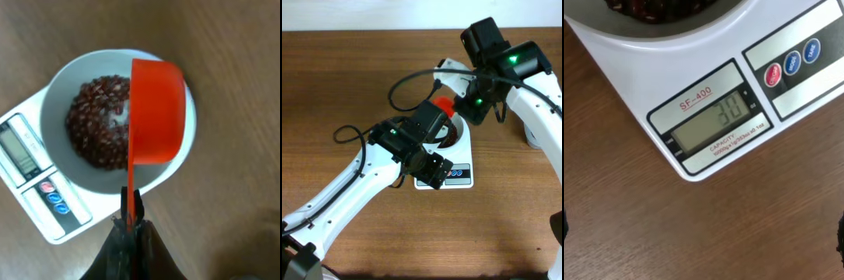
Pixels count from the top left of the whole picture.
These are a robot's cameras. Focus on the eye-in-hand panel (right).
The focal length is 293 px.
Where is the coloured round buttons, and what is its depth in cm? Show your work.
Pixel: (791, 63)
Edges: (793, 51), (793, 74)
Size in pixels = 74 - 51 = 23 px
Physical size: about 1.5 cm
Depth = focal length * physical size / size in pixels = 293 * 1.5 / 23 = 19.1 cm
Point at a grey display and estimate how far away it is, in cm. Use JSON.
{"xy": [718, 127], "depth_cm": 19.7}
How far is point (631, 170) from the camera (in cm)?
22.0
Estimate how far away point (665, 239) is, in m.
0.232
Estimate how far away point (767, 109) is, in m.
0.196
